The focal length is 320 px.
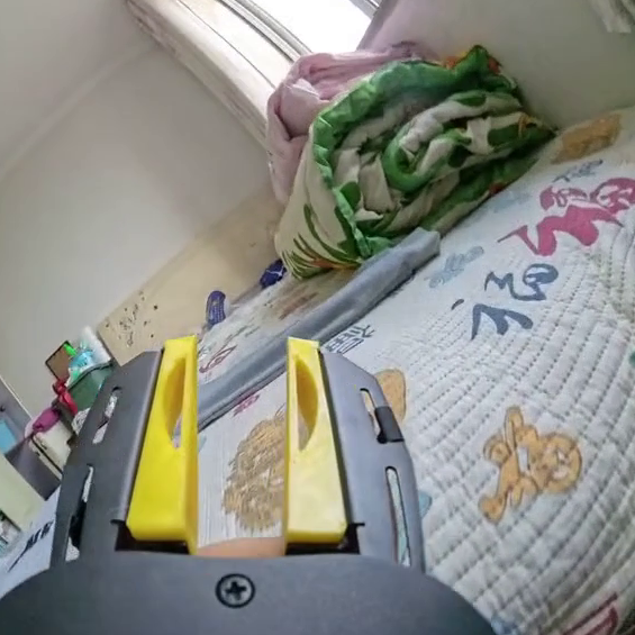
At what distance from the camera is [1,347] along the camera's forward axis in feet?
9.356

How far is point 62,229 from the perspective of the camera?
2.950m

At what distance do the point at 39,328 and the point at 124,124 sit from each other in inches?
110.57

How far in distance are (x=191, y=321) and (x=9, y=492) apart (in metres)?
3.301

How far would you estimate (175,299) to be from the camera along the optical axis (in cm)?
339.0

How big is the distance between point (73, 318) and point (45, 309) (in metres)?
0.439

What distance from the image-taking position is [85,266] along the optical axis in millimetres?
3093

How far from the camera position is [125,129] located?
2.981m

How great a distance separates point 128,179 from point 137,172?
0.435 ft

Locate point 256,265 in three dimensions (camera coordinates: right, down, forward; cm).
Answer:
(-66.5, -58.9, 354.1)

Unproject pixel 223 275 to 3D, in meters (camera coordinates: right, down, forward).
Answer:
(-1.043, -0.482, 3.477)

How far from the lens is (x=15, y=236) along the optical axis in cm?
277.1

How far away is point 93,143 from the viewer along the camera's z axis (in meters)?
2.905

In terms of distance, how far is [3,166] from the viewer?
254.5 centimetres

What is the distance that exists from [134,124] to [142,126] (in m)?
0.111

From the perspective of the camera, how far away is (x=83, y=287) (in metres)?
3.119

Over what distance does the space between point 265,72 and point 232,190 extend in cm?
139.3

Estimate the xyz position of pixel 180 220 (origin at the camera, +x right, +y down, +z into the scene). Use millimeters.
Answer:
(-1501, -1134, 3318)
